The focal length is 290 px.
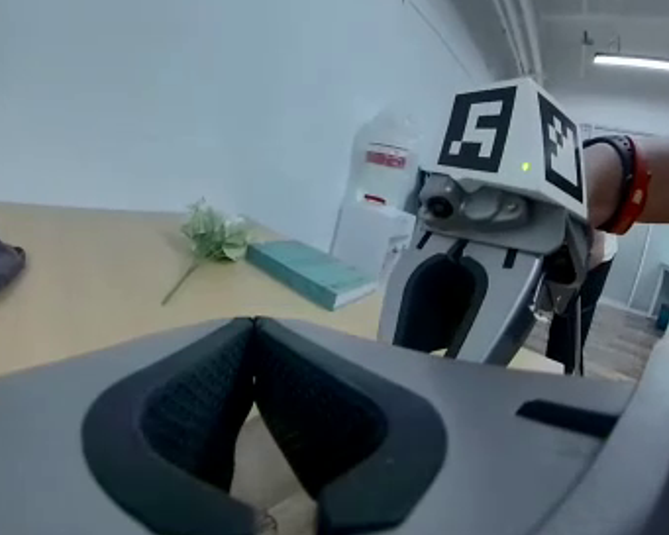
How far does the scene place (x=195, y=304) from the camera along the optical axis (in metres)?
0.463

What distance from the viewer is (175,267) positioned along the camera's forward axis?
0.560 m

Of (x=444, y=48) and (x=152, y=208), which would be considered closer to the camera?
(x=152, y=208)

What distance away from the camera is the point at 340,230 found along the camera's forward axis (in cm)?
180.6

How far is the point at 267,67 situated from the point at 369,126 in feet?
2.578

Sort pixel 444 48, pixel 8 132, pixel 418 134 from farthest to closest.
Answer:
1. pixel 444 48
2. pixel 418 134
3. pixel 8 132

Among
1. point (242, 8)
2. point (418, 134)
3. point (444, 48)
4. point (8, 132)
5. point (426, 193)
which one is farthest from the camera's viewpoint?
point (444, 48)

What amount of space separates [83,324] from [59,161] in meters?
0.659

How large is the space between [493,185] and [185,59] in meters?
1.042

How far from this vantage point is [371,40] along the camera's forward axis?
144.5cm

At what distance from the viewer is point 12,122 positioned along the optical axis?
1.430 ft

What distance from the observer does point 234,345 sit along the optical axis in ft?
0.334

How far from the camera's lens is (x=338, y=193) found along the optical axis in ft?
5.525

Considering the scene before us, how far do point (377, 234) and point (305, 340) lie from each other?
161.2 centimetres

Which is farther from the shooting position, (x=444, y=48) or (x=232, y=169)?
(x=444, y=48)

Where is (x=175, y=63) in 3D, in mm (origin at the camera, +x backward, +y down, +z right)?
(-724, -662, -510)

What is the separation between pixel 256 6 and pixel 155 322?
3.938 ft

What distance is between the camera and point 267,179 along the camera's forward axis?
124.5cm

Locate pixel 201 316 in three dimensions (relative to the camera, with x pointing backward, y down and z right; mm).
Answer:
(-441, 84, -200)

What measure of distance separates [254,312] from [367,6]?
179.4 cm

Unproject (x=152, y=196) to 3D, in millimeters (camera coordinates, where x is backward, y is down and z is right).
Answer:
(-869, -216, -618)

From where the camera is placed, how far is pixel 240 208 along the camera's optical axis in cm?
119.0

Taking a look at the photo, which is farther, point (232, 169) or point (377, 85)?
point (377, 85)
